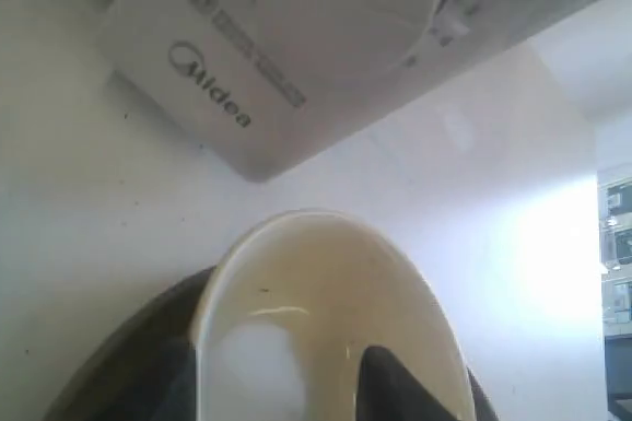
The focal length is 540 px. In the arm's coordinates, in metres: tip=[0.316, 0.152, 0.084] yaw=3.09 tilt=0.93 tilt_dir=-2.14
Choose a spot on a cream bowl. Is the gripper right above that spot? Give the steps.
Cream bowl: pixel (315, 284)
Going straight down, the gripper lands at: (133, 414)
Offset right in the picture ≈ 0.063 m
Offset up in the picture ≈ 0.053 m
Picture right, in the arm's axes = (cos(yaw), sin(yaw)) = (cos(3.09), sin(3.09)) = (-0.999, 0.052)
Picture up, in the arm's axes = (-sin(yaw), cos(yaw)) = (-0.052, -0.999)
Move = offset right × picture right + offset up × picture up = 0.063 × (-0.999, 0.052) + 0.053 × (-0.052, -0.999) = (-0.066, -0.050) m
New position = tip + move = (0.316, 0.152) + (-0.066, -0.050) = (0.250, 0.102) m
Distance to move = √((-0.066)² + (-0.050)²) = 0.083 m
Lined up (within 0.02 m)? 0.083 ≥ 0.02, so no
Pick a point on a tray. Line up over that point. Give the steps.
Tray: pixel (113, 373)
Going straight down, the gripper lands at: (133, 414)
Offset right in the picture ≈ -0.014 m
Offset up in the picture ≈ 0.010 m
Picture right, in the arm's axes = (cos(yaw), sin(yaw)) = (cos(3.09), sin(3.09)) = (-0.999, 0.052)
Picture up, in the arm's axes = (-sin(yaw), cos(yaw)) = (-0.052, -0.999)
Move = offset right × picture right + offset up × picture up = -0.014 × (-0.999, 0.052) + 0.010 × (-0.052, -0.999) = (0.013, -0.011) m
New position = tip + move = (0.316, 0.152) + (0.013, -0.011) = (0.329, 0.141) m
Distance to move = √(0.013² + (-0.011)²) = 0.017 m
Lined up to begin with (within 0.02 m)? 0.017 < 0.02, so yes
